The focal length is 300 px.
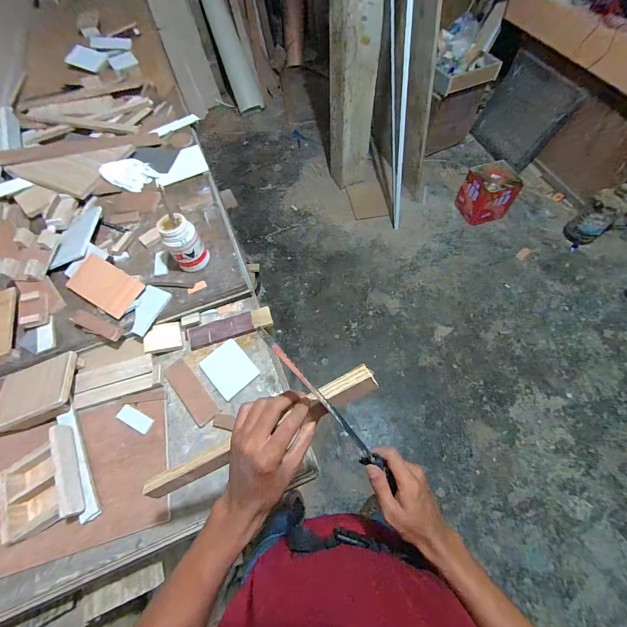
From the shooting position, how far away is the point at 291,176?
7.179 feet

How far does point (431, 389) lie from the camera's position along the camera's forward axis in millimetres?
1414

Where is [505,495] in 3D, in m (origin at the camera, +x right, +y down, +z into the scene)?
(0.778, 0.738, 1.195)

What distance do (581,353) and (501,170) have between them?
122.5 centimetres

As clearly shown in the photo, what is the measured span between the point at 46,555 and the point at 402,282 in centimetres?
167.1

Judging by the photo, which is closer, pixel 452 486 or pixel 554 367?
pixel 452 486

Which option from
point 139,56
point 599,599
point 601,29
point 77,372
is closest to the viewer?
point 77,372

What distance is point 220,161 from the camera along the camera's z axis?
2282 millimetres

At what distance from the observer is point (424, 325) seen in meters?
1.573

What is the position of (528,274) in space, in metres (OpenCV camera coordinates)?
(1.236, -0.224, 1.699)

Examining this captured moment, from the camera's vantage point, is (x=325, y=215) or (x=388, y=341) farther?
(x=325, y=215)

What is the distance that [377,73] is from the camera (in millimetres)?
1569

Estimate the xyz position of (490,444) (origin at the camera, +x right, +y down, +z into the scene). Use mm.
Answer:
(776, 574, 1292)

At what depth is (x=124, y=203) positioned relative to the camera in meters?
0.873

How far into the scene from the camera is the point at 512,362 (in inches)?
57.43

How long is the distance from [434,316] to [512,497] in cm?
84.4

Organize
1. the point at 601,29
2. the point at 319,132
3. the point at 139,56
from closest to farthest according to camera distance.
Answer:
1. the point at 139,56
2. the point at 601,29
3. the point at 319,132

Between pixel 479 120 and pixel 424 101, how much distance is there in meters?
1.226

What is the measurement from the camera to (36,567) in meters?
0.513

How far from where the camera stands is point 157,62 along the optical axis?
51.15 inches

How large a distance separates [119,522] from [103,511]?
40mm

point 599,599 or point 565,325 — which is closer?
point 599,599

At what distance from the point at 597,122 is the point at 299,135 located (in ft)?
6.191
